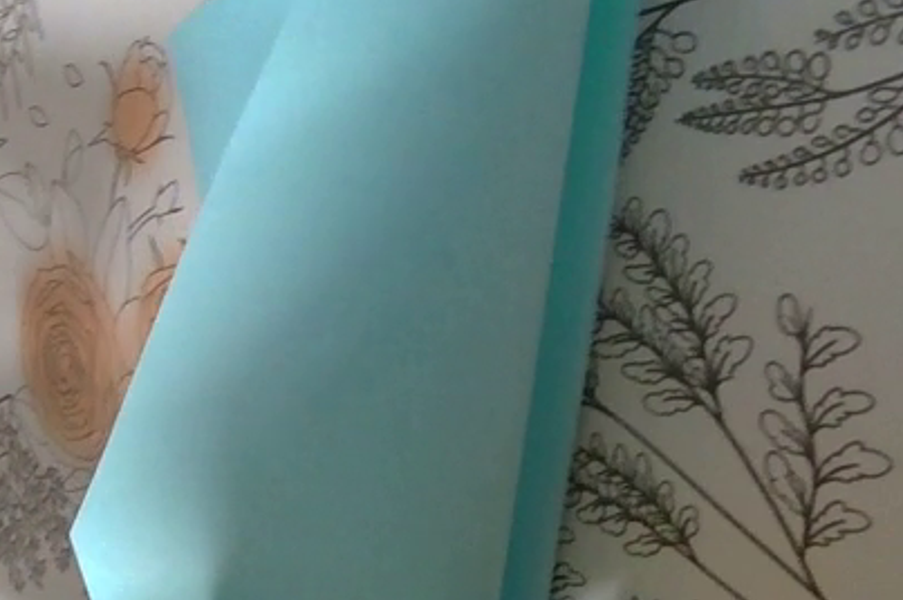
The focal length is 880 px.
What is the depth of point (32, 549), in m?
0.195
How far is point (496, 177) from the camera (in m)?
0.084
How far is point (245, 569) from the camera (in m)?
0.100
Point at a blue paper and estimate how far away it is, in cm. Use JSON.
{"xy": [326, 469], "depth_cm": 9.4}
